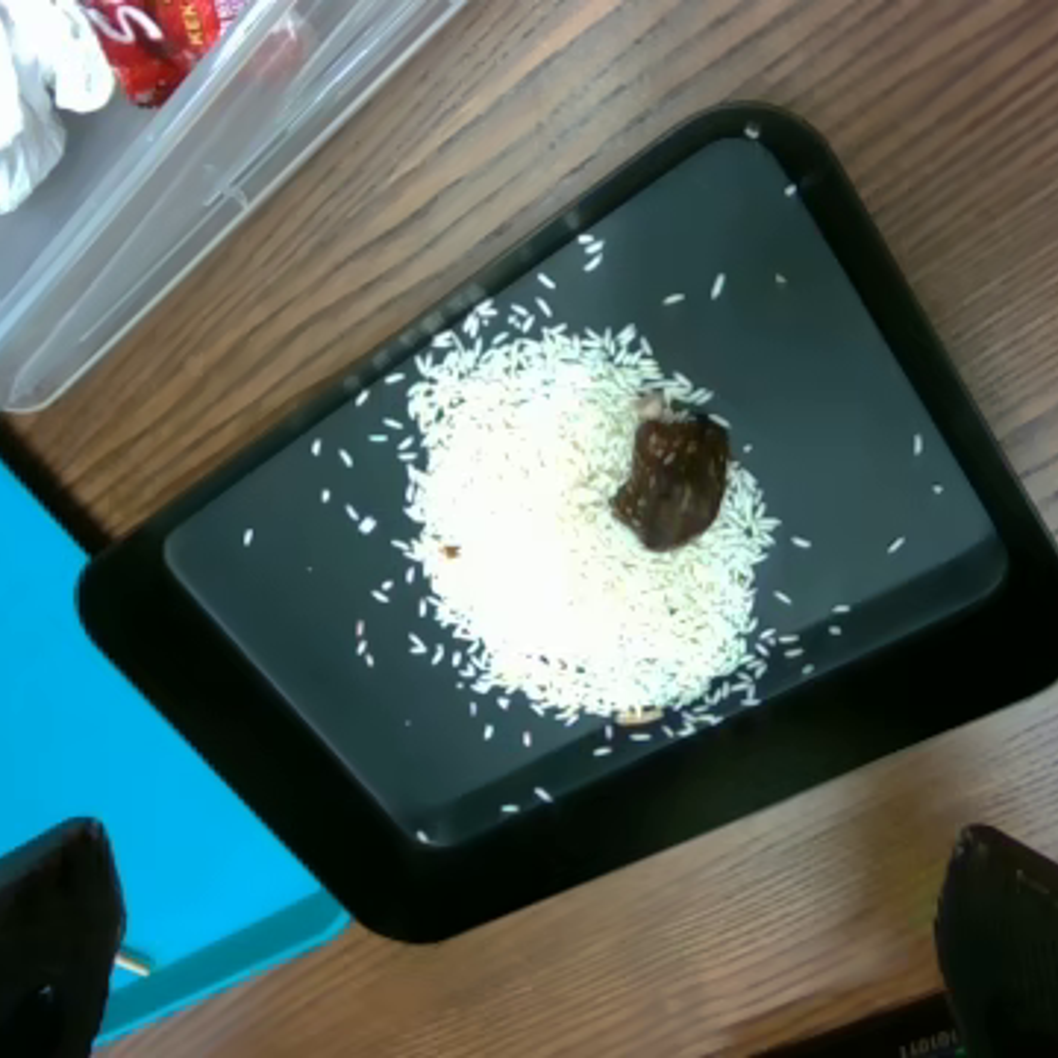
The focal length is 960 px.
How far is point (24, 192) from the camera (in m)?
0.272
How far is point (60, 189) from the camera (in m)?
0.294
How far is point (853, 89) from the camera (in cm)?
25.1
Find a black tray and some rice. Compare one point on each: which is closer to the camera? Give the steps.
Black tray: at (398, 797), depth ≈ 38.1 cm
Rice: at (595, 621), depth ≈ 33.0 cm
Comparison: 33.0 < 38.1
Closer to the camera: rice
